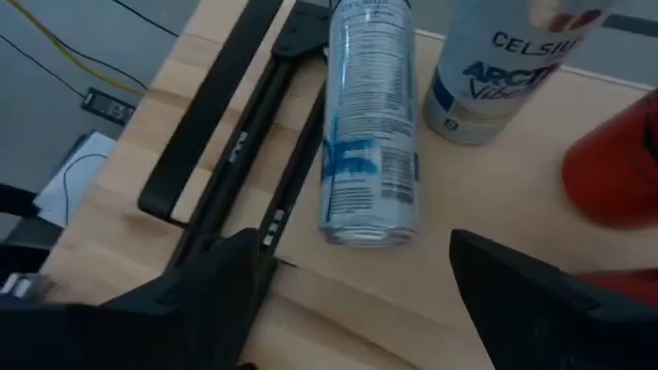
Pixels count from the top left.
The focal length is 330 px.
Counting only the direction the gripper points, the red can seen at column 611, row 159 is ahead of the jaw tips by 70 mm.
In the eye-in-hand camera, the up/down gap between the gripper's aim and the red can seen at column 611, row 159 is 11 mm up.
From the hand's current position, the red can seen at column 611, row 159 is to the right.
